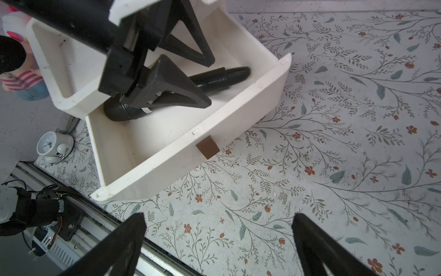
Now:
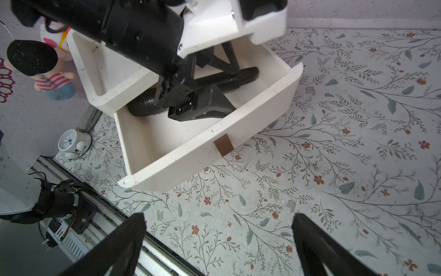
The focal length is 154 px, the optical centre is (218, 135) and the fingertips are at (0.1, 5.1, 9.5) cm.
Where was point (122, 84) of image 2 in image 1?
[91, 83]
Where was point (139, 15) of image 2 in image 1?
out of view
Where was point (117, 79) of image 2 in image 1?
[88, 78]
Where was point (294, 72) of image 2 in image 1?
[281, 64]
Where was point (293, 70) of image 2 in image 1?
[281, 62]
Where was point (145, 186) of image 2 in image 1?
[123, 197]
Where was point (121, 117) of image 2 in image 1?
[95, 121]
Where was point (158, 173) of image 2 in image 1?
[135, 183]
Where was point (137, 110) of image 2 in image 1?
[115, 114]
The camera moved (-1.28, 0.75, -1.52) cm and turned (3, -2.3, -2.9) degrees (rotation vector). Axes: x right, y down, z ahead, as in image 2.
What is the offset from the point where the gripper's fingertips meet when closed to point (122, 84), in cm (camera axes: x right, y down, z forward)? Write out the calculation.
Match in image 1: (91, 83)
Lens distortion: small, but non-square pixels can throw off triangulation
Depth by eye ≈ 22.3 cm
Right of the camera ≈ -13.9 cm
Down from the camera ≈ -6.9 cm
From the fingertips = (right, down, depth) − fingertips = (-13.9, -6.9, 22.3) − (0.1, 5.1, 9.5) = (-14.0, -12.0, 12.8) cm
Between the fingers? no
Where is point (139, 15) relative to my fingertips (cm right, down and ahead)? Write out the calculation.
Match in image 1: out of view, so can't triangulate
Depth by eye ≈ 12.1 cm
Right of the camera ≈ -6.2 cm
Down from the camera ≈ -8.8 cm
From the fingertips = (right, down, depth) − fingertips = (-6.2, -8.8, 12.1) − (0.1, 5.1, 9.5) = (-6.3, -13.9, 2.6) cm
Between the fingers? no
